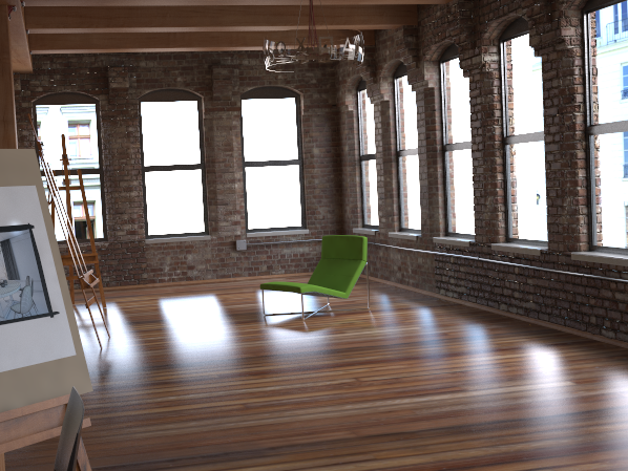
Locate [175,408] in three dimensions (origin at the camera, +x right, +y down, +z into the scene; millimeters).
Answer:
(-873, 1095, 5843)

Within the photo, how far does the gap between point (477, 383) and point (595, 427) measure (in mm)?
1249

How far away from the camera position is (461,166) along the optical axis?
10.3 m

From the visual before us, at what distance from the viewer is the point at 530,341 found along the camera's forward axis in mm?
7666

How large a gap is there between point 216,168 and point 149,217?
1214 millimetres

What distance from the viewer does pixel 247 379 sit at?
6.65 meters

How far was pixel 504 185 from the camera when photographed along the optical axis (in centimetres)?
931

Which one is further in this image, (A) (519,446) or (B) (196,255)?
(B) (196,255)

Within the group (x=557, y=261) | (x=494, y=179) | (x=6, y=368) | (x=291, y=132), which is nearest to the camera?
(x=6, y=368)

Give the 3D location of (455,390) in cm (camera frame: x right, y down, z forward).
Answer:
(91, 100, 602)

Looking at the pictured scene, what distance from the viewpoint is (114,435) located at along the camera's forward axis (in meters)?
5.25

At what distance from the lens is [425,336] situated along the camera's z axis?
26.7 ft

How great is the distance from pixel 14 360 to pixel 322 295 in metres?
6.63

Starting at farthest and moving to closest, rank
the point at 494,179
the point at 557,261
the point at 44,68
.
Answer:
1. the point at 44,68
2. the point at 494,179
3. the point at 557,261

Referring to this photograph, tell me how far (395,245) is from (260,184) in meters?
2.80

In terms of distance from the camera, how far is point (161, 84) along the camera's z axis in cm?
1323

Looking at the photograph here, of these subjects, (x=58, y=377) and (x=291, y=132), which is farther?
(x=291, y=132)

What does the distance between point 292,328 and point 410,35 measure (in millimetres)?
3895

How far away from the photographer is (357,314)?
9.65 meters

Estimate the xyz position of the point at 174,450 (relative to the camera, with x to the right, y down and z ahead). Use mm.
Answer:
(-738, 1142, 4905)

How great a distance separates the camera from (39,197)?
137 inches

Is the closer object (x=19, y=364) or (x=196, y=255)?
(x=19, y=364)

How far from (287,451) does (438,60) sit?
6.80 metres
